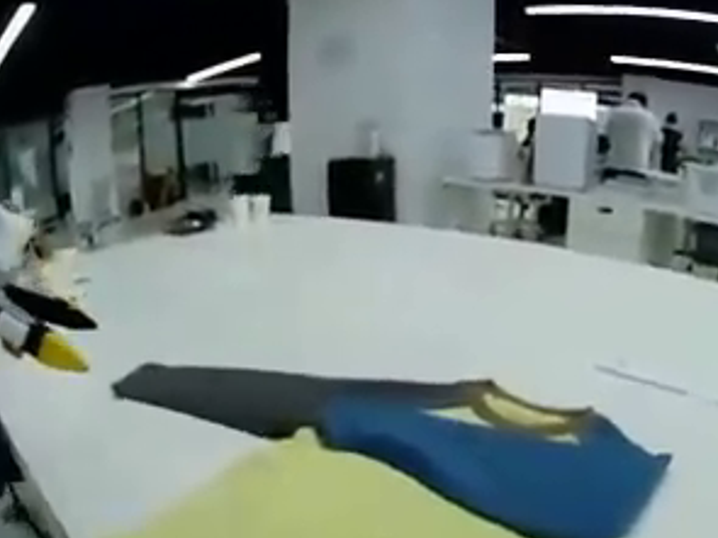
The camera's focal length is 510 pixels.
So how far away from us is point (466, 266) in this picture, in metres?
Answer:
1.07 m.
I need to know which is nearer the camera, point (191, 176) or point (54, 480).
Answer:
Point (54, 480).
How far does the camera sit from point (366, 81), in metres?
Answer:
3.14 m.
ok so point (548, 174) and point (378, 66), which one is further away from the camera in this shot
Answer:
Point (378, 66).
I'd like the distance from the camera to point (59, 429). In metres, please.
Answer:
0.54 m.
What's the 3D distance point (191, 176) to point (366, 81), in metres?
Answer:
3.92 m.
